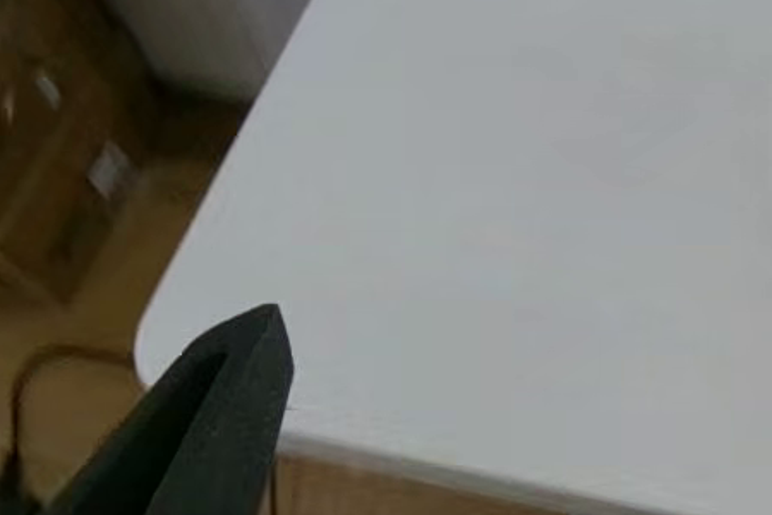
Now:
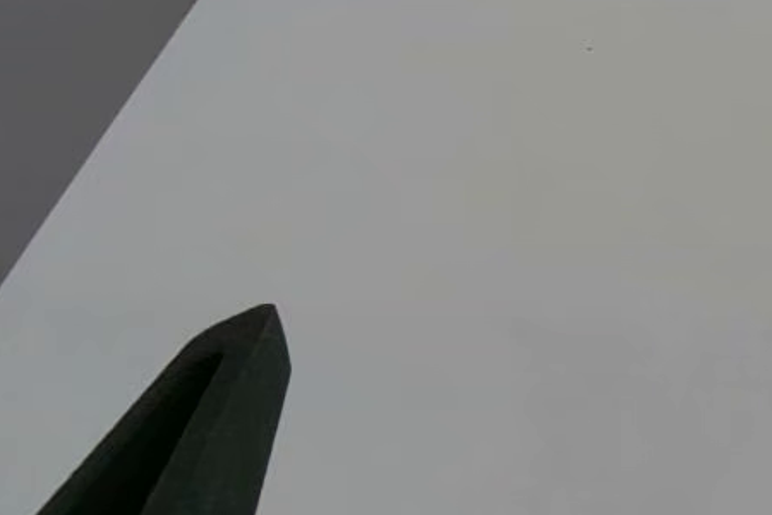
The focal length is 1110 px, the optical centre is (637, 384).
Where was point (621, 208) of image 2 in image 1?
out of view
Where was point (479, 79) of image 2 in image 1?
out of view
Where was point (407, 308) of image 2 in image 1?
[676, 52]
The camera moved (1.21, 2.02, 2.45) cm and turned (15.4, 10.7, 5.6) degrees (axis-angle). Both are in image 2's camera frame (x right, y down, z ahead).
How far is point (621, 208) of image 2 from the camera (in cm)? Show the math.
In image 1: out of view, so can't triangulate
Estimated depth ≈ 44.6 cm
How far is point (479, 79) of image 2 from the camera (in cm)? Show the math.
In image 1: out of view, so can't triangulate
Estimated depth ≈ 50.7 cm
